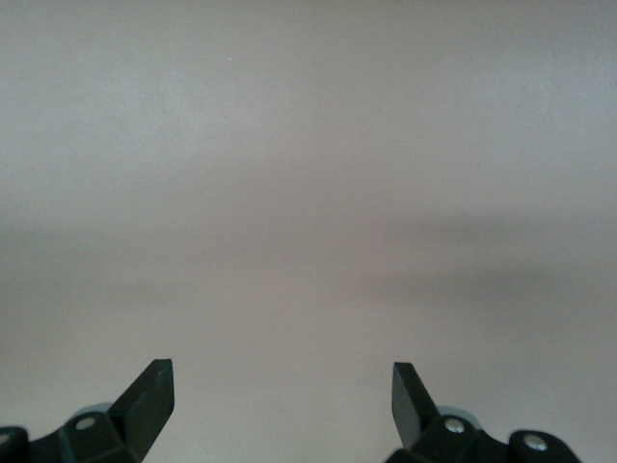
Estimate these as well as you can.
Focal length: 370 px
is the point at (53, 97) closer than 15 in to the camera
no
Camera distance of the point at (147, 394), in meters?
Roughly 0.126 m from the viewpoint.
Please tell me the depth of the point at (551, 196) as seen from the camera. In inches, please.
Roughly 19.6 in from the viewpoint.
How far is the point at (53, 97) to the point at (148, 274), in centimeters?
Roughly 27.7 cm in a straight line.
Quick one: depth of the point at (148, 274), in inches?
It's roughly 22.1 in from the lens.
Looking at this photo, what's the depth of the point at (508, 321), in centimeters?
Close to 54.0 cm.
